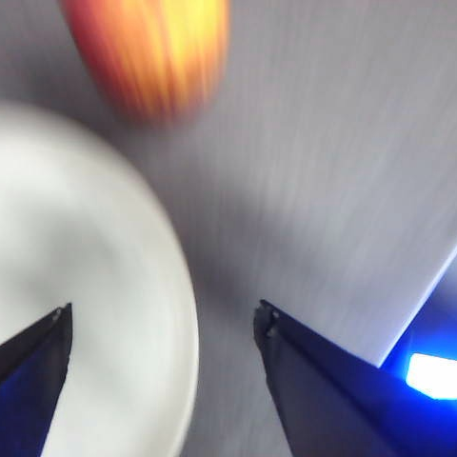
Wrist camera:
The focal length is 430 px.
the apple forward offset from fingertips along the tool axis	82 millimetres
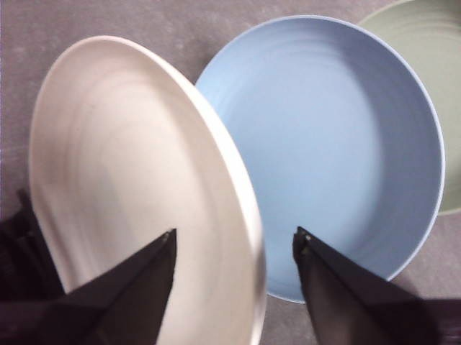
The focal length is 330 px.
the sage-green plate at x=421, y=29 forward offset from fingertips along the tool axis	221 millimetres
